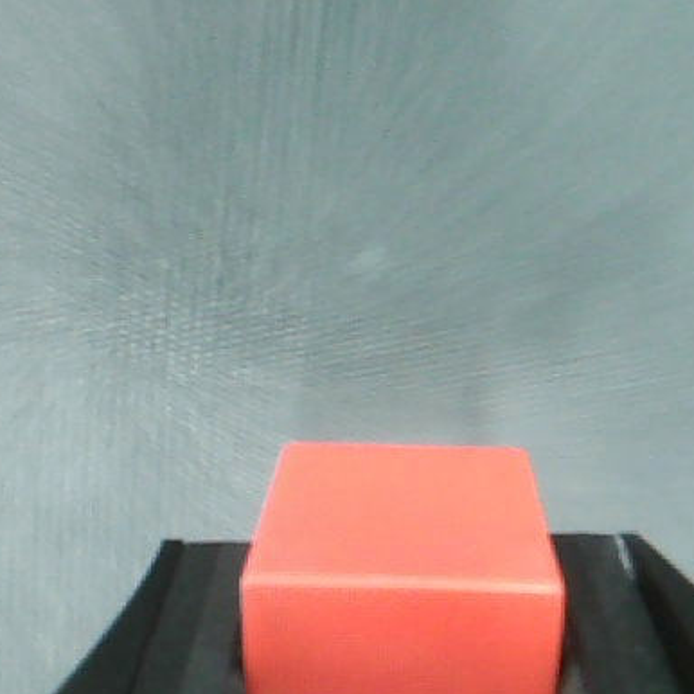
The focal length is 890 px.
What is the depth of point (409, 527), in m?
0.104
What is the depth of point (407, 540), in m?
0.102
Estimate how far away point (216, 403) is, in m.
0.184
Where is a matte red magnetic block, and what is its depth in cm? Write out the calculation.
Location: (403, 597)
Edges: (243, 631), (561, 631)
Apparent size = 561 - 243 = 318 px
True size ≈ 3.4 cm
Depth = focal length * true size / apparent size = 890 * 3.4 / 318 = 9.5 cm
